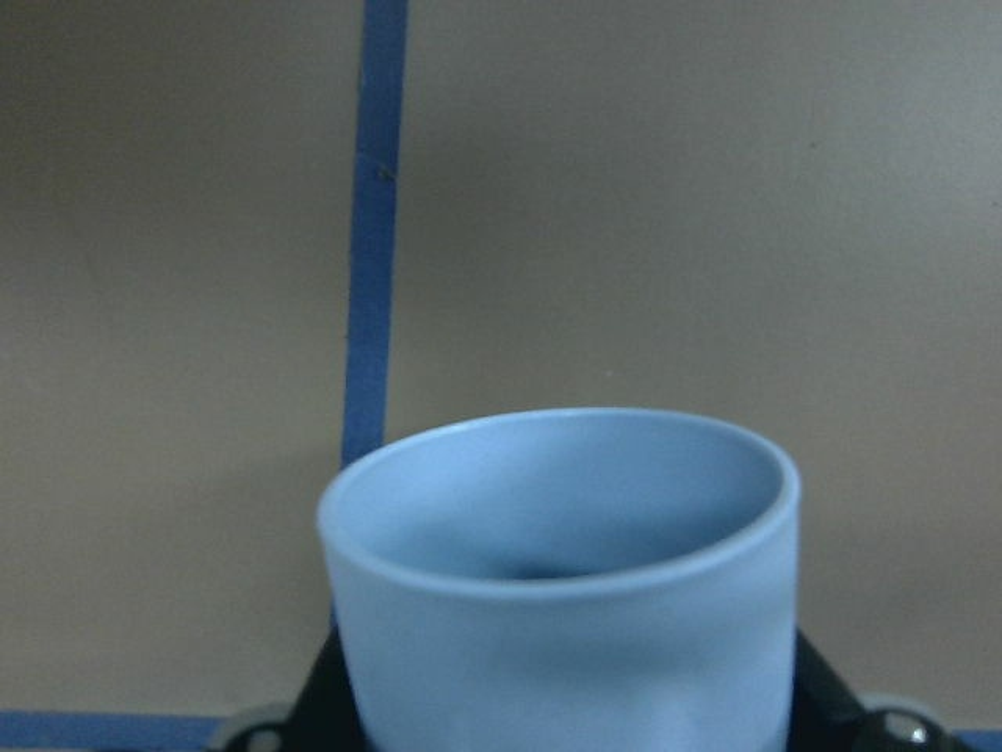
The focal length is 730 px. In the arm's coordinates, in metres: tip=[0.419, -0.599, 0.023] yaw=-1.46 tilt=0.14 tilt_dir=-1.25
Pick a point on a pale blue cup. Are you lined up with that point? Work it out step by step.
Pale blue cup: pixel (606, 602)
Spot straight below the gripper: (532, 585)
Error right in the image ≈ -0.003 m
Error up in the image ≈ 0.028 m, ignoring height (the point only appears below the landing spot because of the viewpoint)
Image right, in the arm's axes = (cos(yaw), sin(yaw)) = (cos(-1.46), sin(-1.46)) = (0.111, -0.994)
Image up, in the arm's axes = (-sin(yaw), cos(yaw)) = (0.994, 0.111)
Move = error right * image right + error up * image up = -0.003 * (0.111, -0.994) + 0.028 * (0.994, 0.111) = (0.027, 0.006) m
New position = tip + move = (0.419, -0.599) + (0.027, 0.006) = (0.446, -0.593) m
Length of the move = sqrt(0.027^2 + 0.006^2) = 0.028 m
Lined up (within 0.02 m)? 0.028 >= 0.02, so no
